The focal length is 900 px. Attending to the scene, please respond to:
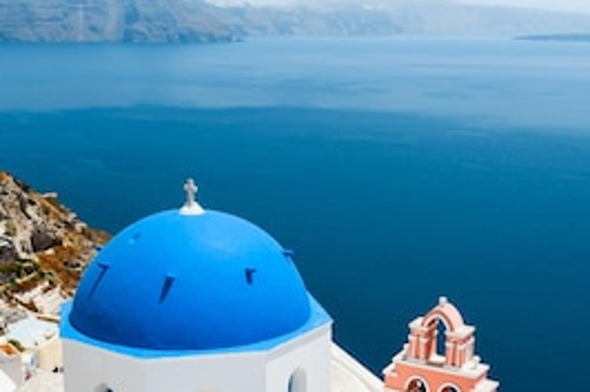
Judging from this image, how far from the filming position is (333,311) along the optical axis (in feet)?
120

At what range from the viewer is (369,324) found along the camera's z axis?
115 feet

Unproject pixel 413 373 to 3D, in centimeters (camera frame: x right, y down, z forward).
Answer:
(208, 310, 1540)

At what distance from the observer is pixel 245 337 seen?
10.8 metres

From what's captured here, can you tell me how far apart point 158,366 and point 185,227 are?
69.4 inches

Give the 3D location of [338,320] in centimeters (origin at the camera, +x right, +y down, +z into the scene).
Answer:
(176, 502, 3584)

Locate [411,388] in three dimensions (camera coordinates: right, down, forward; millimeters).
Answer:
(2076, 3432, 15635)

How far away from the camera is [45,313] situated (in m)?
37.7

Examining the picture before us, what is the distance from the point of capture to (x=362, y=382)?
16896 millimetres

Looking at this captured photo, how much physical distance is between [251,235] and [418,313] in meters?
25.4

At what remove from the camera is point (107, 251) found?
11528 mm

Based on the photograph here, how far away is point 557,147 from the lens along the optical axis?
244 feet

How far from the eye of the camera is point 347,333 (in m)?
34.4

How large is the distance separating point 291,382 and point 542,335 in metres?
23.2

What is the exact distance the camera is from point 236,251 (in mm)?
11074
